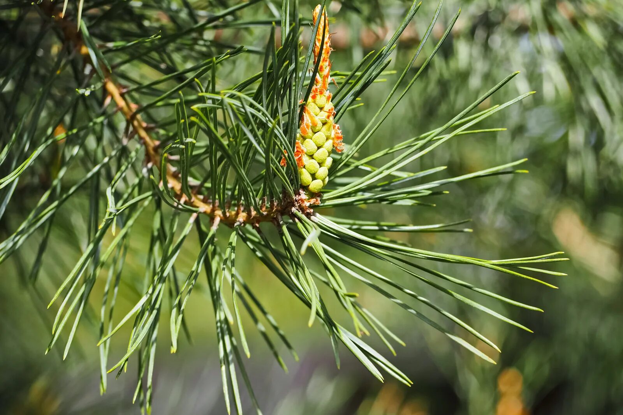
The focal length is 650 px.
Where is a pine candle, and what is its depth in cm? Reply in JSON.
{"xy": [317, 120], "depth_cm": 16.4}
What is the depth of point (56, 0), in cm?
19.1
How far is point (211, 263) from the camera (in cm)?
18.7
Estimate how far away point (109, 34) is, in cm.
22.3
